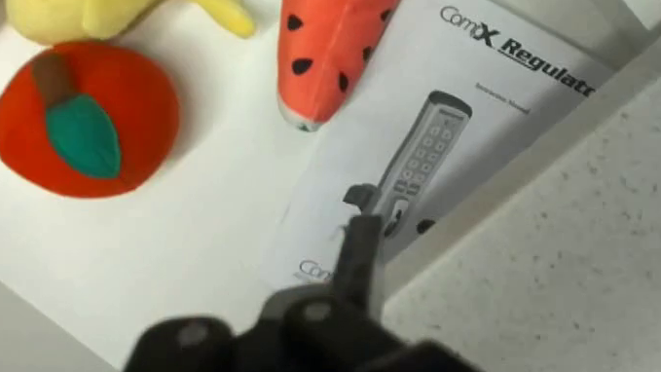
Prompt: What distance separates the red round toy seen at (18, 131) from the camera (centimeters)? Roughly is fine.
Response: 35 centimeters.

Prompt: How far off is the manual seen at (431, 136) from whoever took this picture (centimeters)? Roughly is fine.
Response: 39 centimeters.

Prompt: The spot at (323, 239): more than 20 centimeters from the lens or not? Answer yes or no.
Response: Yes.

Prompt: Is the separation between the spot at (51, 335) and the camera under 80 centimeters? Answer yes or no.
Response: Yes.

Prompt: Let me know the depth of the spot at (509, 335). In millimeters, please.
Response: 259 millimeters.

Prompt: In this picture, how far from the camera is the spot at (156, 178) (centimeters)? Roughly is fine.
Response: 43 centimeters.

